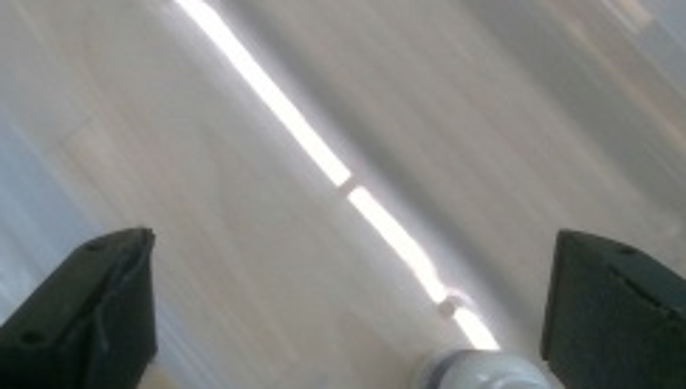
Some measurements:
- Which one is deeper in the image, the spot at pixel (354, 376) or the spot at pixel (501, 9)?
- The spot at pixel (501, 9)
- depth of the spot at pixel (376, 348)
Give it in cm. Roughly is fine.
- 22 centimeters
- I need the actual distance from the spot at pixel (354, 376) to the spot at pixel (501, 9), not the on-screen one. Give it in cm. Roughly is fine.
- 16 centimeters
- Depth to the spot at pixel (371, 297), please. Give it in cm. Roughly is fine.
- 23 centimeters
